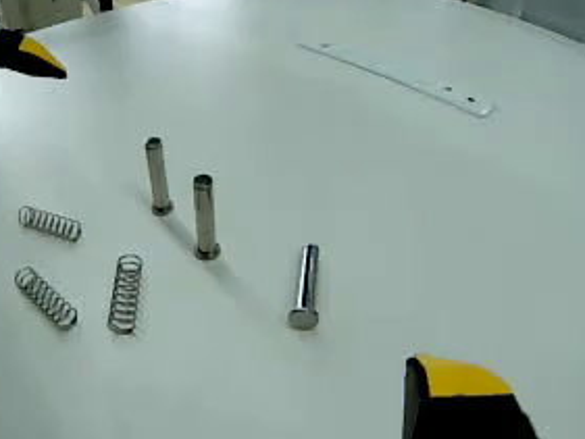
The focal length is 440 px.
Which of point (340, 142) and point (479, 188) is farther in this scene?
point (340, 142)

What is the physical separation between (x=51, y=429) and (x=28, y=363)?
0.149ft

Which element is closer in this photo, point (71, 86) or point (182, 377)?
point (182, 377)

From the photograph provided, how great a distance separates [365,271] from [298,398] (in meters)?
0.099

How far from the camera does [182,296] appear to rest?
25.5cm

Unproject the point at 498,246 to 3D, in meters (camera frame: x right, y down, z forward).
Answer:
(0.156, 0.024, 0.304)

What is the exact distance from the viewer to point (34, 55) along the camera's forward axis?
28.6 cm

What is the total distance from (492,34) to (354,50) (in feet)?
1.163

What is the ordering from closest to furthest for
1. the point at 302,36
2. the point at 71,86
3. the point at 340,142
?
the point at 340,142
the point at 71,86
the point at 302,36

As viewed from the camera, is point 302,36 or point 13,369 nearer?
point 13,369

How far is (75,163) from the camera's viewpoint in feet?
1.153

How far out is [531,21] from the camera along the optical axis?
873 mm

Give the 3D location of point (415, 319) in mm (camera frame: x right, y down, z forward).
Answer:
(76, 60, 254)

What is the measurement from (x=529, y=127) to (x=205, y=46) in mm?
455

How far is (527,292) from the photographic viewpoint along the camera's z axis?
0.271 metres

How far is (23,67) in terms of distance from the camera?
289 mm

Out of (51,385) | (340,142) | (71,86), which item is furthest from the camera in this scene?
(71,86)

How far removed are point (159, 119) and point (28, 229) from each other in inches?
7.37

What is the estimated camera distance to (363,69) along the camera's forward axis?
546 millimetres

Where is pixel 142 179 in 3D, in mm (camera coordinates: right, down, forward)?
(-120, -31, 339)

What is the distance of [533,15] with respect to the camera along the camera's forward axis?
0.864 metres

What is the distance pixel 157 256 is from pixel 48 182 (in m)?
0.137

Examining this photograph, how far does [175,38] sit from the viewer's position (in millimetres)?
627
